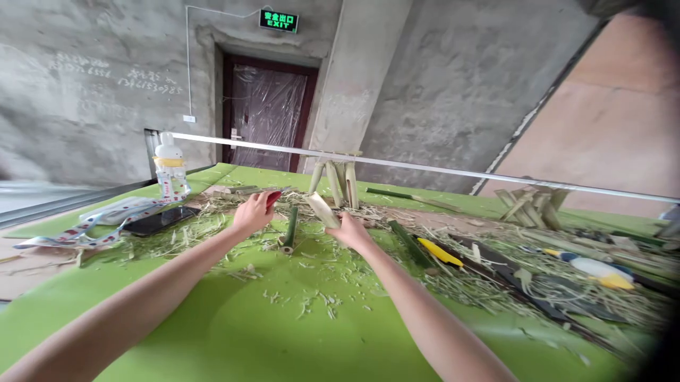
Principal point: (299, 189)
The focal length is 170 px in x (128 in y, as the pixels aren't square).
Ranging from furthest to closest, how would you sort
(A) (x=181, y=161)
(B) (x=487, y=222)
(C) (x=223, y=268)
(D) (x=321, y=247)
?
(B) (x=487, y=222)
(A) (x=181, y=161)
(D) (x=321, y=247)
(C) (x=223, y=268)

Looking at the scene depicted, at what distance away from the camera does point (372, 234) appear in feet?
1.678

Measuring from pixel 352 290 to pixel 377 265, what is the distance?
0.241 feet

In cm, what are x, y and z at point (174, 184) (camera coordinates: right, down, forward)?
(-41.6, -2.4, 56.3)

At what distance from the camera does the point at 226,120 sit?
1.916 metres

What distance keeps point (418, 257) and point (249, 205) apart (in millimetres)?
440

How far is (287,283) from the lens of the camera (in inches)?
11.23

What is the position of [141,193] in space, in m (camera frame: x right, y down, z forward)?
(-0.585, 0.016, 0.627)

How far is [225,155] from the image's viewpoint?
219.5 cm

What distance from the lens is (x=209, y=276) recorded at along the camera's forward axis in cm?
27.6

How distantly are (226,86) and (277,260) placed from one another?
2.249 metres

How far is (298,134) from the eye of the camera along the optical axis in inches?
77.25

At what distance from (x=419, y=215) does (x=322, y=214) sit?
595mm

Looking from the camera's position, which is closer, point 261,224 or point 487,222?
point 261,224

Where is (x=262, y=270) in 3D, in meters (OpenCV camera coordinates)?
(-0.066, 0.194, 0.309)

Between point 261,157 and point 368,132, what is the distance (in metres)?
1.348

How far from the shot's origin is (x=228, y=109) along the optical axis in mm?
1861

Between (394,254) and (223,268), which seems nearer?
(223,268)

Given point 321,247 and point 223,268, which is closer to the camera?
point 223,268

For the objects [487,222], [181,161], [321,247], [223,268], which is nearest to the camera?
[223,268]

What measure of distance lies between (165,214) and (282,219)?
42.6cm

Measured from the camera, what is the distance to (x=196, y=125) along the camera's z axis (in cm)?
178.8

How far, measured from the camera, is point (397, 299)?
251mm
